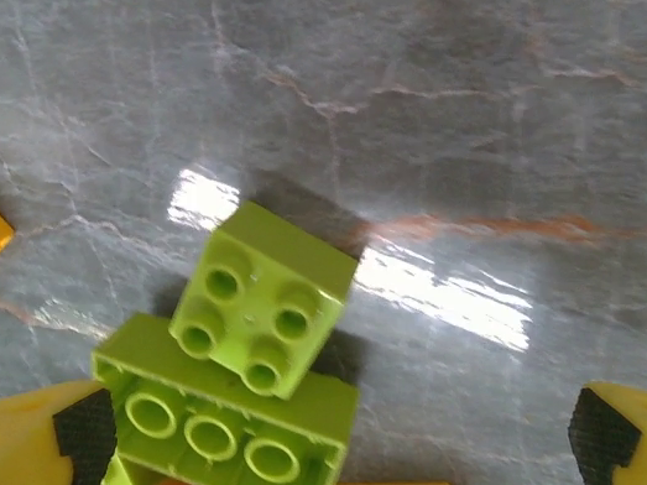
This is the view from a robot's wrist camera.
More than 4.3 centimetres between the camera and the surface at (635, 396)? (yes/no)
Yes.
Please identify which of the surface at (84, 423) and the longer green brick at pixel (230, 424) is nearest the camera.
It looks like the surface at (84, 423) is nearer.
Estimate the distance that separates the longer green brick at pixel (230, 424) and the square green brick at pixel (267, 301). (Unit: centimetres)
The distance is about 3.5 centimetres.
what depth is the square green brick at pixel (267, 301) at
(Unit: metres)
0.105 metres.
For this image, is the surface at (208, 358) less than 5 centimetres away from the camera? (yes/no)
No.
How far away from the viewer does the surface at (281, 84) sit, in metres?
Looks like 0.103 metres.
